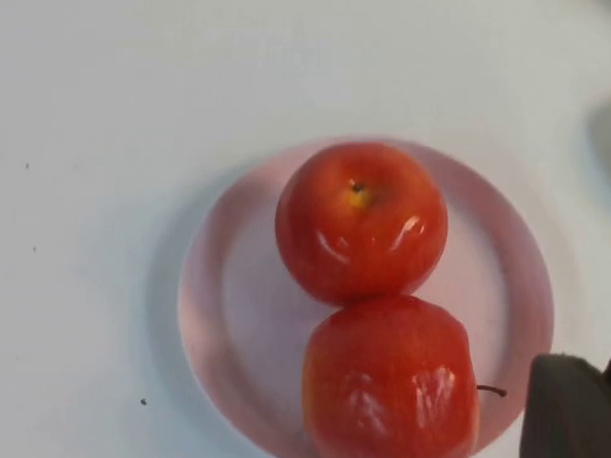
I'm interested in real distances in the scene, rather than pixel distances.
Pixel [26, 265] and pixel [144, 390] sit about 0.096 m from each other.
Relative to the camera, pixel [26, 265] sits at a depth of 0.395 m.
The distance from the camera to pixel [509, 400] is 0.353 m.
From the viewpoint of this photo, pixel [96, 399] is 0.362 m away.
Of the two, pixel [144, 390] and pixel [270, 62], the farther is pixel [270, 62].
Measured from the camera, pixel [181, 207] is 0.411 m away.
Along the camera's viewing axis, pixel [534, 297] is 0.372 m out.
